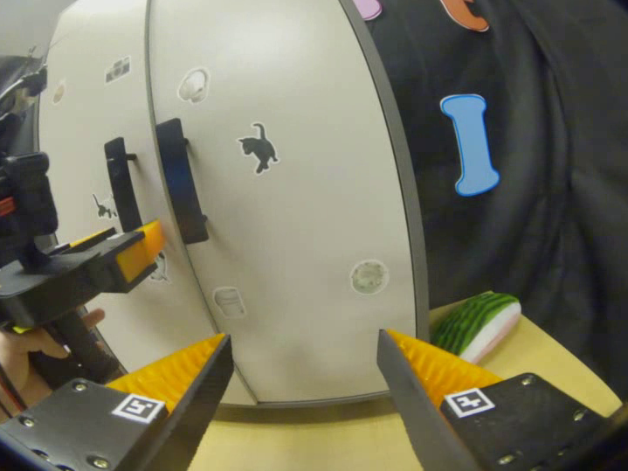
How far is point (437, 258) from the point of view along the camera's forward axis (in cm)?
67.1

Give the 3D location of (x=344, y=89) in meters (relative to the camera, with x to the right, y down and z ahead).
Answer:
(0.034, -0.172, 0.254)

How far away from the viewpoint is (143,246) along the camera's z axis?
0.24 meters

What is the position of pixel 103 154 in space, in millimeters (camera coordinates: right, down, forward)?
(-277, -118, 275)

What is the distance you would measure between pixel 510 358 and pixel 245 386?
0.54m

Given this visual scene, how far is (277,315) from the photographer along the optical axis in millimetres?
337

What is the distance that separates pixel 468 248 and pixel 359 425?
546 millimetres

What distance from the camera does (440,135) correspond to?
574 millimetres

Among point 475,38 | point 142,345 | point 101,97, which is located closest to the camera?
point 101,97

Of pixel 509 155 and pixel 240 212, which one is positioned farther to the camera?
pixel 509 155

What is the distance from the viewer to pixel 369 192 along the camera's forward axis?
0.936 ft

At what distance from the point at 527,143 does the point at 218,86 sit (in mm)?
761

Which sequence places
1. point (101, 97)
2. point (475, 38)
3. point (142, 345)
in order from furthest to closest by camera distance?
1. point (475, 38)
2. point (142, 345)
3. point (101, 97)

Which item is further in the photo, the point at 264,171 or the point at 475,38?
the point at 475,38

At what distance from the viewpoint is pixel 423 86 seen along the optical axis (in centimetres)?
53.7

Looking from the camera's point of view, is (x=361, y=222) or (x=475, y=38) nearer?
(x=361, y=222)

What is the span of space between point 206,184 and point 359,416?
1.731 feet

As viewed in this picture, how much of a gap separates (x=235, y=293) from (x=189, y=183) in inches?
6.31

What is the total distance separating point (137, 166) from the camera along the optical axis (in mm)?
279

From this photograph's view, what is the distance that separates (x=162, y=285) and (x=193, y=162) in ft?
0.60

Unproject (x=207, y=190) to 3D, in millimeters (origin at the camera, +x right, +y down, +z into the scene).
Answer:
(-119, -57, 293)

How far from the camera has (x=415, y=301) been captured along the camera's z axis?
0.32 meters

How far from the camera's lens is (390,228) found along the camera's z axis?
29.5 centimetres
